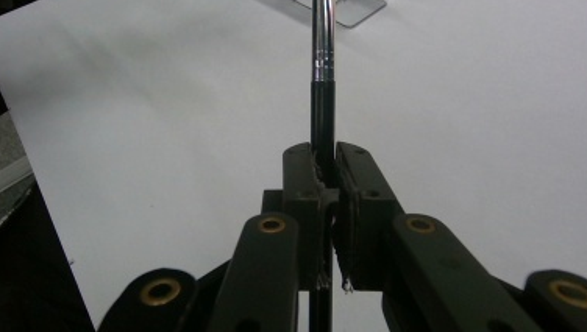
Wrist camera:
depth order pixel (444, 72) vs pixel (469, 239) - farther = pixel (444, 72)
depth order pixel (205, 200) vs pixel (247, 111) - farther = pixel (247, 111)
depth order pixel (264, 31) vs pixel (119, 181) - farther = pixel (264, 31)
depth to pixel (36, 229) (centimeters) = 31.7
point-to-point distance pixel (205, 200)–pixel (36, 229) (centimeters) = 20.0
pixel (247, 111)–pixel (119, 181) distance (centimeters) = 11.4
